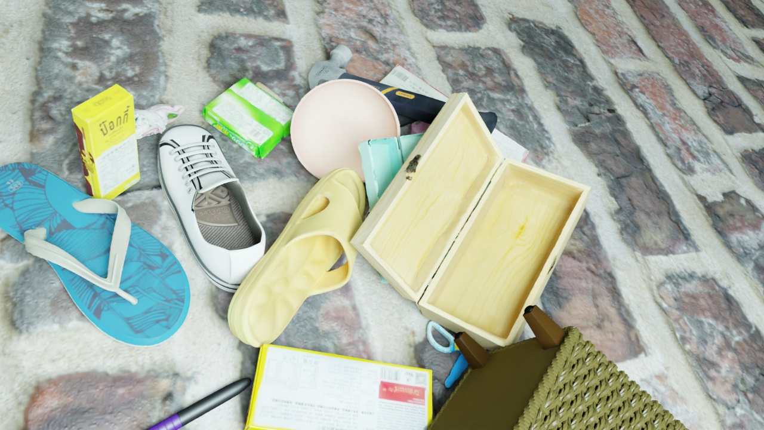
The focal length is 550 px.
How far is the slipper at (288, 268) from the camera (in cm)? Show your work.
Edge pixels: (362, 181), (244, 343)
Actual span across the line of sight ≈ 24.1 cm
Apparent span = √((362 - 244)² + (343 - 181)²) = 200 px
Depth = focal length × actual span / apparent span = 550 × 24.1 / 200 = 66.3 cm
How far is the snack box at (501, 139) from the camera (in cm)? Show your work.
Edge pixels: (389, 72), (528, 155)
Actual span across the line of sight ≈ 27.3 cm
Apparent span = √((528 - 389)² + (155 - 72)²) = 162 px
Depth = focal length × actual span / apparent span = 550 × 27.3 / 162 = 92.7 cm
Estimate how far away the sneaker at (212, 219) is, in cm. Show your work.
Edge pixels: (169, 128), (244, 278)
Actual span across the line of sight ≈ 20.6 cm
Apparent span = √((244 - 169)² + (278 - 128)²) = 168 px
Depth = focal length × actual span / apparent span = 550 × 20.6 / 168 = 67.4 cm
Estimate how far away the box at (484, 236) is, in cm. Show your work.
Edge pixels: (534, 167), (428, 319)
Actual span across the line of sight ≈ 23.7 cm
Apparent span = √((534 - 428)² + (319 - 167)²) = 185 px
Depth = focal length × actual span / apparent span = 550 × 23.7 / 185 = 70.5 cm
